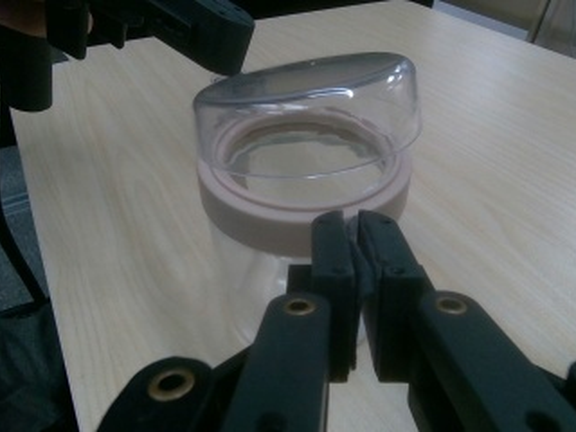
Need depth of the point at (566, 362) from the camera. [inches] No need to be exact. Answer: ~7 inches
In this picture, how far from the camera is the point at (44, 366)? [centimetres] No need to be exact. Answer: ~28 centimetres
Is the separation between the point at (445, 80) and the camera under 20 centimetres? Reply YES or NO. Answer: NO
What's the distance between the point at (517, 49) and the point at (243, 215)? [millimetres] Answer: ~513 millimetres
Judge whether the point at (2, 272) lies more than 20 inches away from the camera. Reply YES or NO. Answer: YES
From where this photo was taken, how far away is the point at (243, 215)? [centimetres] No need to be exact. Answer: ~12 centimetres
